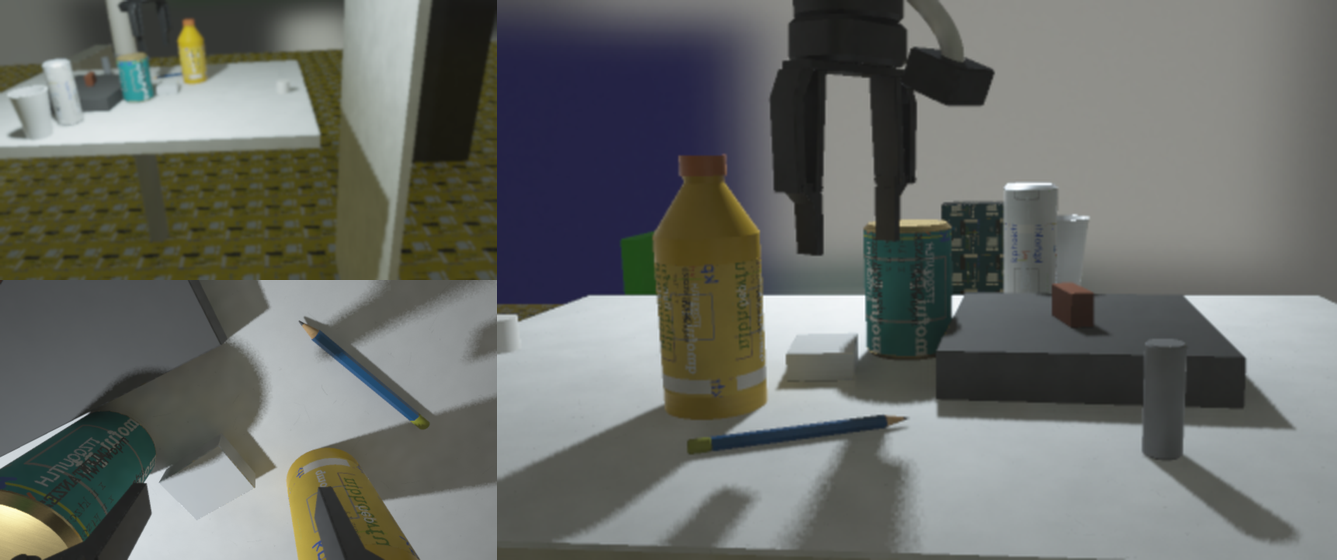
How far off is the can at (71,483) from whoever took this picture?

14.1 cm.

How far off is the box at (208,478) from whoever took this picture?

21.6 cm.

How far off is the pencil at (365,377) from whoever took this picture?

19.1 cm.

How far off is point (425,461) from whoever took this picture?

22.7 cm.

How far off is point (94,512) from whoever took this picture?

14.4 cm.

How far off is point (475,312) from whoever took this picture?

17.9 cm.

